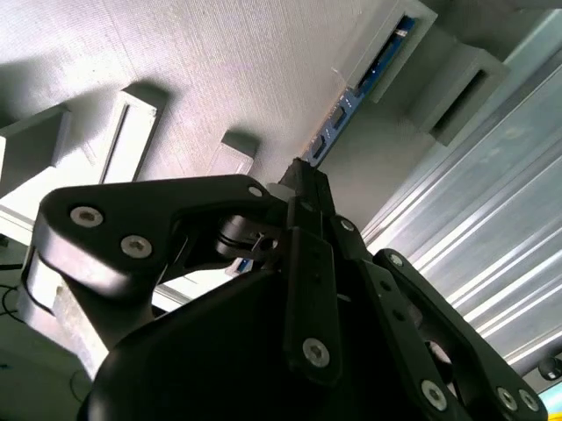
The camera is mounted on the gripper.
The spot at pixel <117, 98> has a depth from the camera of 5.8 inches.
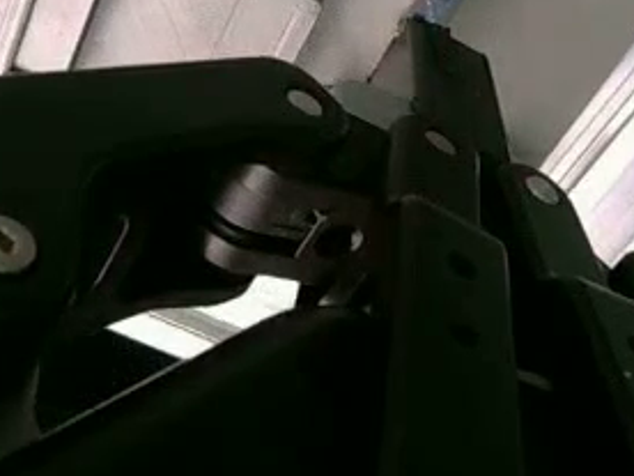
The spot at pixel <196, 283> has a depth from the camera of 4.5 inches.
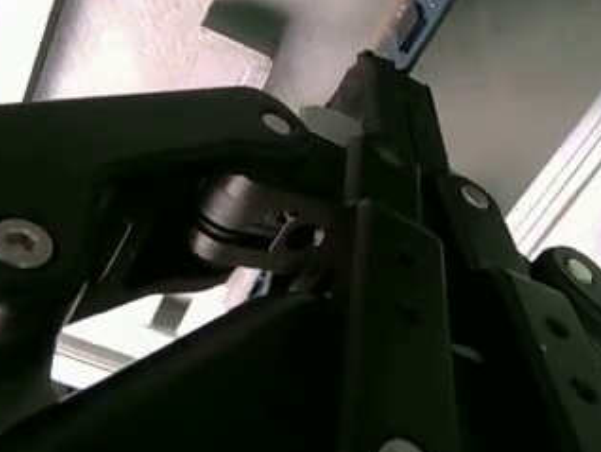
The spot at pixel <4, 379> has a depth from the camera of 2.9 inches.
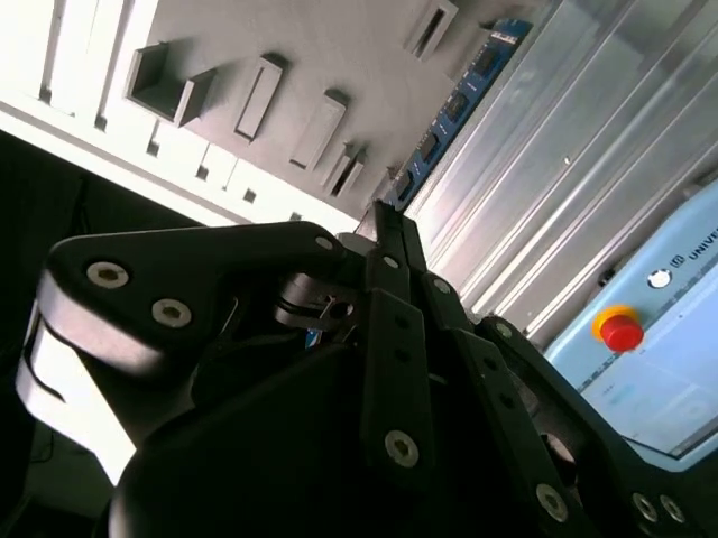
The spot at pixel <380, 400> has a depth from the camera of 2.9 inches.
